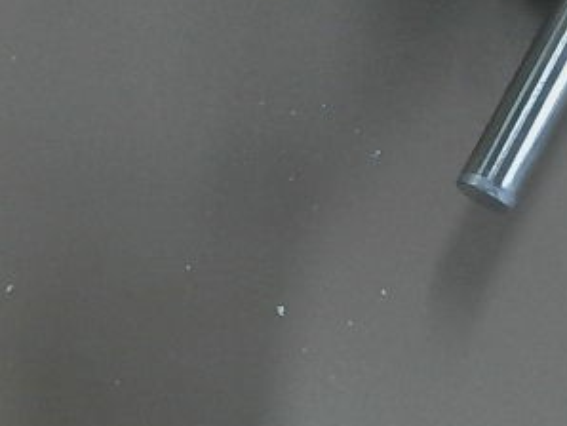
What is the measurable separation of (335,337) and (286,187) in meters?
0.057

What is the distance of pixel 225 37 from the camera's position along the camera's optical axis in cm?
32.1

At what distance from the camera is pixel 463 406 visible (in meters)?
0.310

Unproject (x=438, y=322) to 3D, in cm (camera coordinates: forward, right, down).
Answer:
(31.2, 5.6, 3.9)

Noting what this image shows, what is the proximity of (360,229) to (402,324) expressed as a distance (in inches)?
1.47

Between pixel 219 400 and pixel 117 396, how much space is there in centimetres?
3.7

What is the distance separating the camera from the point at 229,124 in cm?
32.0

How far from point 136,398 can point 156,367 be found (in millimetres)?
13

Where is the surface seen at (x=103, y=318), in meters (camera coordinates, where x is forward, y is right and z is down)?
(0.322, -0.064, 0.038)

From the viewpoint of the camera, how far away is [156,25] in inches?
12.74

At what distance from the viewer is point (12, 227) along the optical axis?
0.326 m

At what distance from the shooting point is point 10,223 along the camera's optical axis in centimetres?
32.6

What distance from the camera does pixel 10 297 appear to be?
1.066 feet

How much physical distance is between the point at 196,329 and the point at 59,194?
0.228 ft

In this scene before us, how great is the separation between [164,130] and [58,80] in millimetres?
43

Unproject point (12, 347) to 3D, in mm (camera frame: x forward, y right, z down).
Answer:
(324, -97, 48)

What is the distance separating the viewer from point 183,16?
32.3 cm

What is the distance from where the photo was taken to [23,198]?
0.326m
